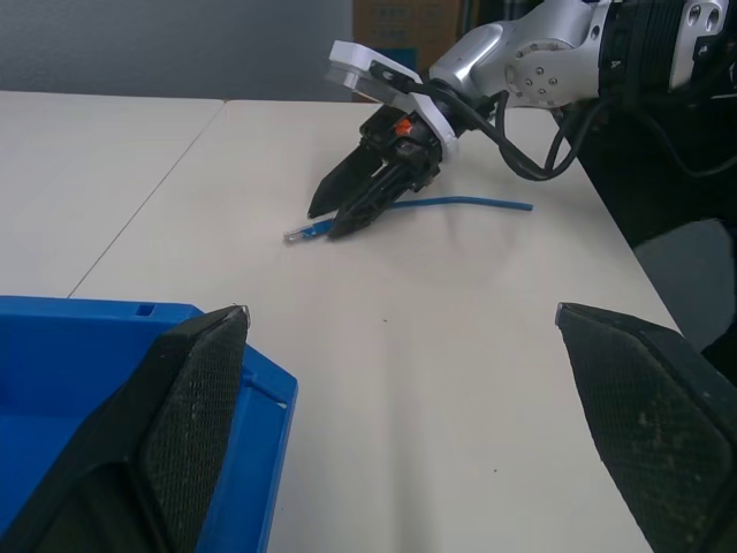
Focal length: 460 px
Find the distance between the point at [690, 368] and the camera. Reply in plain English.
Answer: Close to 6.6 cm.
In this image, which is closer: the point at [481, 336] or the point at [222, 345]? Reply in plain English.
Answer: Going with the point at [222, 345].
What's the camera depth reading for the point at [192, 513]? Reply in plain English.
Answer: Maybe 7.0 cm.
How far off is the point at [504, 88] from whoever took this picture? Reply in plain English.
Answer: The depth is 32.2 cm.
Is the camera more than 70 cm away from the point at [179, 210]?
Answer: No.
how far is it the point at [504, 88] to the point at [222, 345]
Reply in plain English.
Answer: About 30.7 cm apart.
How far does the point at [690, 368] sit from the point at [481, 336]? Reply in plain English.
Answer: Just about 22.0 cm.
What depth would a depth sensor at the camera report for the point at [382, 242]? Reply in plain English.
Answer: I'd say 34.4 cm.
